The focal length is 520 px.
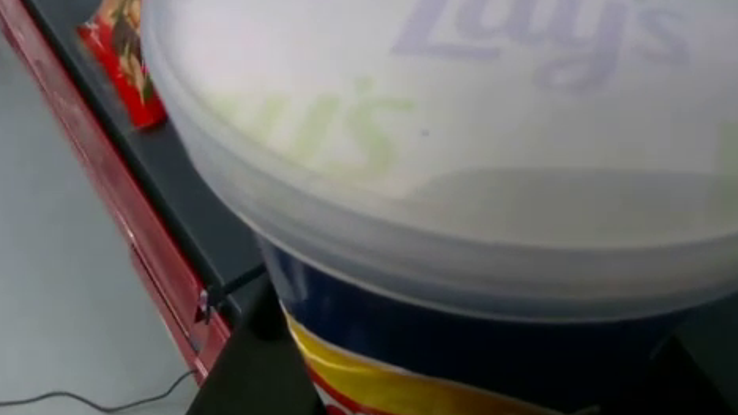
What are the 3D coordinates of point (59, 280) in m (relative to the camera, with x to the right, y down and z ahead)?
(-0.808, 0.191, 1.398)

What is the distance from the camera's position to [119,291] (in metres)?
1.363

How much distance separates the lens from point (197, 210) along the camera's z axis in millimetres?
346

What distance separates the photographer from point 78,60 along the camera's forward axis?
0.464 meters

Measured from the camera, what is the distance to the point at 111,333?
1.293 metres

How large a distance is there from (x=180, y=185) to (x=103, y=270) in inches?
47.24

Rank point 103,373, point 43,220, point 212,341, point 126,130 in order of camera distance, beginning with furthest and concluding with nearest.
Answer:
point 43,220, point 103,373, point 126,130, point 212,341

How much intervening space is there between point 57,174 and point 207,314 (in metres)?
1.571

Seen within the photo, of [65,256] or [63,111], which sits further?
[65,256]

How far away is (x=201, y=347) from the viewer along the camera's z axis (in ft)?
0.991

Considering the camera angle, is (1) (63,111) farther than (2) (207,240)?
Yes

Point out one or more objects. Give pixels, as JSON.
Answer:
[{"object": "white lid", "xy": [521, 95]}]

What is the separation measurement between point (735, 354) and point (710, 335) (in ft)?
0.046

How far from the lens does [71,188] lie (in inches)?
61.99

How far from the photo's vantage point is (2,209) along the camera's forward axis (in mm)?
1548

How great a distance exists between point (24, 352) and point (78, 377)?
16.7 cm

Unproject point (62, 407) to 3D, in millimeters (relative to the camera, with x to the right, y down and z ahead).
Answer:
(-684, 449, 1196)

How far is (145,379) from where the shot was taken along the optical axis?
47.83 inches
